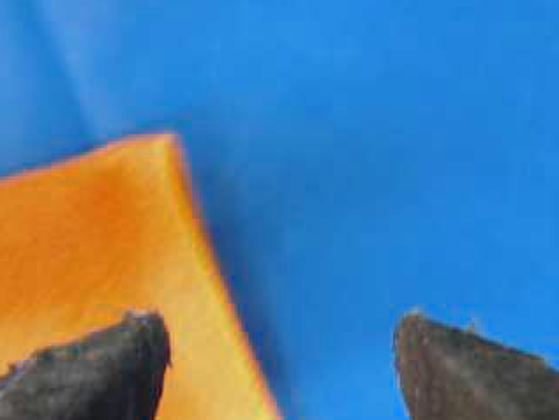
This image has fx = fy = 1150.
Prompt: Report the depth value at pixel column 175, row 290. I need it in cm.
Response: Around 31 centimeters.

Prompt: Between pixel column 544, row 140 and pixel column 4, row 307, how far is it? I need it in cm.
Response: Around 17 centimeters.

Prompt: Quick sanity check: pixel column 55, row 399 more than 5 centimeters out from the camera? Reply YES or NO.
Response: YES.

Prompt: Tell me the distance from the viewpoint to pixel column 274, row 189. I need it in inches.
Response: Around 13 inches.

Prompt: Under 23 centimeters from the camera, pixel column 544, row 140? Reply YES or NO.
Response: NO.

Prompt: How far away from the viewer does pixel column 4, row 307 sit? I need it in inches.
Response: Around 12 inches.

